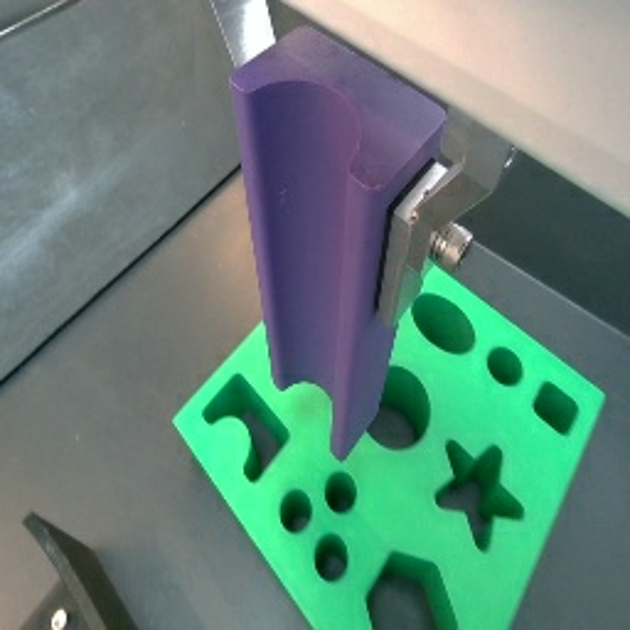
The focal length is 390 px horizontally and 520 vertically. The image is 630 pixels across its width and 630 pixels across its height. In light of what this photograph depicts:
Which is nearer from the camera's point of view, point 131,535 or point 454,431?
point 454,431

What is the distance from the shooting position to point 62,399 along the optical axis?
35.6cm

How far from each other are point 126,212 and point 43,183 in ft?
0.265

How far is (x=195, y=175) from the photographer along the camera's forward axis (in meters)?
0.468

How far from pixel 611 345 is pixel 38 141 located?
58.2 cm

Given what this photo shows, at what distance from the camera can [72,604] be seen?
0.899 feet

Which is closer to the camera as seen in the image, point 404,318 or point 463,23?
point 463,23

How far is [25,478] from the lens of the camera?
0.323 metres

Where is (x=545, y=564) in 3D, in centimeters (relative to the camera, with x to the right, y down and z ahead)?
(17.0, 13.5, 27.3)

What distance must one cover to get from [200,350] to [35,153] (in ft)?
0.765

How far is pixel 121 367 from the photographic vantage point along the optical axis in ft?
1.209

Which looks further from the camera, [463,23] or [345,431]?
[345,431]

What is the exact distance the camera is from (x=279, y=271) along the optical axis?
0.170 metres

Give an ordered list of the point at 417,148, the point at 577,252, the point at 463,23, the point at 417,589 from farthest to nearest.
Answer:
the point at 577,252 → the point at 417,589 → the point at 417,148 → the point at 463,23

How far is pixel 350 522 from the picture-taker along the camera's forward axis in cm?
24.6

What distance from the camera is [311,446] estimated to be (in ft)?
0.888

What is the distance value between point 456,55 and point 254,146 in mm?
77

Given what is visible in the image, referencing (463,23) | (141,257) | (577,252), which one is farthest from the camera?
(141,257)

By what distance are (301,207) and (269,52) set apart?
4.2 cm

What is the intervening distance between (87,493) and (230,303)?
177 millimetres

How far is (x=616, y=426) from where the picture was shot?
0.316m

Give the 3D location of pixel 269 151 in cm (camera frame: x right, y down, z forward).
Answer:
(-1.3, -4.2, 13.2)

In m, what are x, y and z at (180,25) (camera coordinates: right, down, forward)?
(-0.156, -0.267, 0.469)
